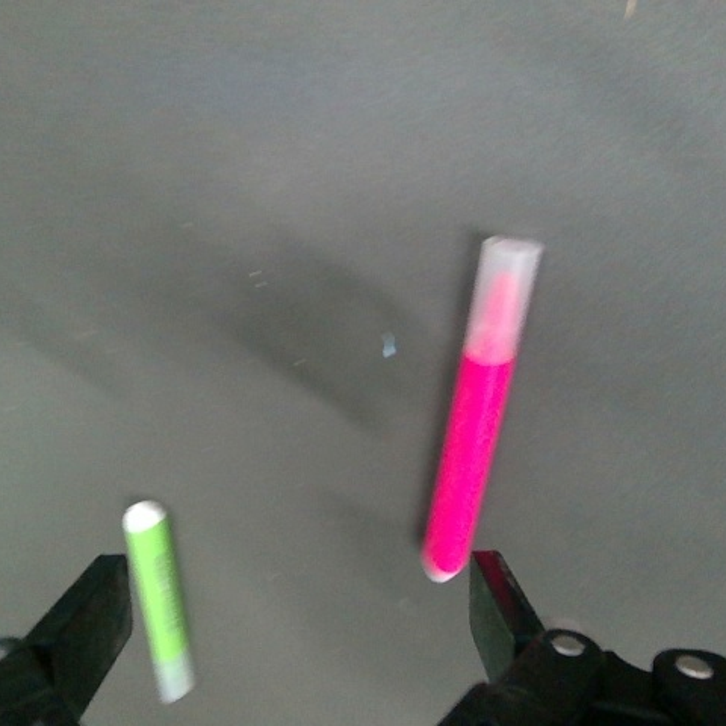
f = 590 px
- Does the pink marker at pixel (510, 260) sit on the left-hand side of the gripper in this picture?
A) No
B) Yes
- A
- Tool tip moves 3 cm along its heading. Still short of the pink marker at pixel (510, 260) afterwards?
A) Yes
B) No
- B
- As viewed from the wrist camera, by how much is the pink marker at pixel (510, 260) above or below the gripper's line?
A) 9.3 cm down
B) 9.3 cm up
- B
